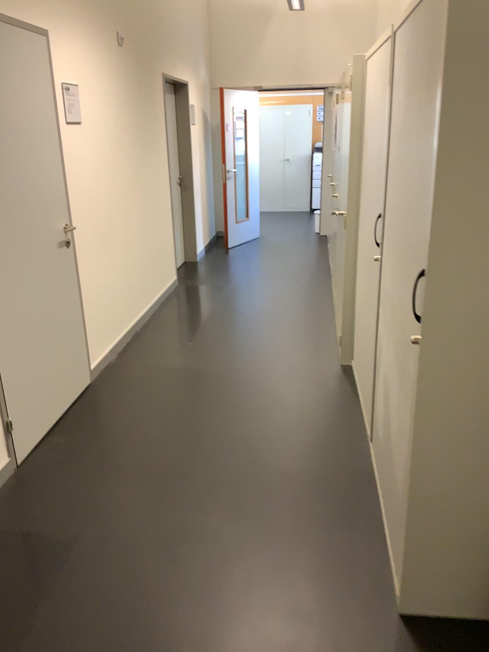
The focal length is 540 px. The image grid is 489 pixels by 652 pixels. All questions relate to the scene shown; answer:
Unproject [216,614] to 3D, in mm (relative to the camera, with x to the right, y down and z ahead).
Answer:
(-90, 981, 1802)

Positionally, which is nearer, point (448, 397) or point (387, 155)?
point (448, 397)

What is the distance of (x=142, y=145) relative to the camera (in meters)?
4.50

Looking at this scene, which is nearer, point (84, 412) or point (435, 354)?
point (435, 354)

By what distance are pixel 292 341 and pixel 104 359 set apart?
1376 mm

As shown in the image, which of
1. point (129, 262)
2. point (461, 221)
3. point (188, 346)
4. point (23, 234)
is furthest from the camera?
point (129, 262)

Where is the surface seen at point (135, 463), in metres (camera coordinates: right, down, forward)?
(-0.52, 0.70, 2.62)

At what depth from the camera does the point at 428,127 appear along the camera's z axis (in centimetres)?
143

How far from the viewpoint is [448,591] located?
175 cm

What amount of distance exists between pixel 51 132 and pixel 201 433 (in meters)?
1.78

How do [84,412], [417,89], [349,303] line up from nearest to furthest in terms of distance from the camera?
[417,89] < [84,412] < [349,303]

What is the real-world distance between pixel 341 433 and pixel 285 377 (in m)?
0.74

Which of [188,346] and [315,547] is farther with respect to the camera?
[188,346]

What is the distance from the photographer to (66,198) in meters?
3.08

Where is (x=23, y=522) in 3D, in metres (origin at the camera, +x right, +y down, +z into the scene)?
(-0.91, 0.84, 2.24)

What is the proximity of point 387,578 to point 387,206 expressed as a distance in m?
1.31

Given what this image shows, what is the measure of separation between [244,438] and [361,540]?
877 mm

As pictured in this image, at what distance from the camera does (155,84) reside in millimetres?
4777

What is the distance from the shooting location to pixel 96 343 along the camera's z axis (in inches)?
146

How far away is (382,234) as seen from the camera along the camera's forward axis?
2.29 m

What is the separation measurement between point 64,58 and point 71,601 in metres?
2.73

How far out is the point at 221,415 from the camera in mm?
3059

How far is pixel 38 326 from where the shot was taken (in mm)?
2820
